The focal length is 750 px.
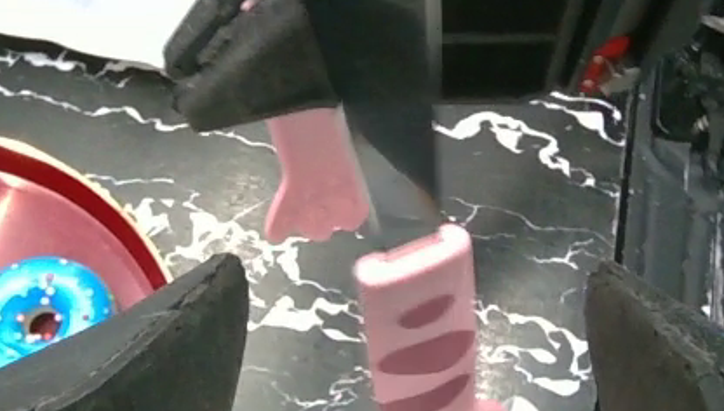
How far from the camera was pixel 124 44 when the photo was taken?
46.0 centimetres

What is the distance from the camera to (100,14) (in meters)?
0.47

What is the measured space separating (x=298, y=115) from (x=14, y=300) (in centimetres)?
26.7

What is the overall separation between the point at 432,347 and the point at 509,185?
1.096 ft

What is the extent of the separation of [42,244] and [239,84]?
308 mm

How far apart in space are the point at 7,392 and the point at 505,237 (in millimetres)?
392

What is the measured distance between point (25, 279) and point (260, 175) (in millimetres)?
136

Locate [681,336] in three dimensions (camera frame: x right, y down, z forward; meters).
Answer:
(0.043, 0.018, 0.097)

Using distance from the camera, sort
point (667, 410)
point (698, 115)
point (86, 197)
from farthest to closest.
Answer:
point (698, 115) > point (86, 197) > point (667, 410)

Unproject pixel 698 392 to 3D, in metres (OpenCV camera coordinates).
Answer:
(0.039, 0.022, 0.085)

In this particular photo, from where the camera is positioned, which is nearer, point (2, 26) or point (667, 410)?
point (667, 410)

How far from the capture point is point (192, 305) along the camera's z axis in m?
0.12

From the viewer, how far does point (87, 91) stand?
457mm

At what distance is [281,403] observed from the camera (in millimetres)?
406

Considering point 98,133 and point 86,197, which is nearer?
point 86,197

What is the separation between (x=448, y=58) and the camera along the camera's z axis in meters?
0.15

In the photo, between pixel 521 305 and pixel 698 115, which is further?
pixel 698 115

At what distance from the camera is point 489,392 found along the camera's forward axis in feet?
1.38

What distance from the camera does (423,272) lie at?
0.13 metres

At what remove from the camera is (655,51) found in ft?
0.48

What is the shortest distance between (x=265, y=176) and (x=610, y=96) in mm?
239

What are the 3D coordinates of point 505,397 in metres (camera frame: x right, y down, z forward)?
(0.081, 0.108, 0.420)

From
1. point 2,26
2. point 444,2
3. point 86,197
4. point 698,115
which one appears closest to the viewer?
point 444,2
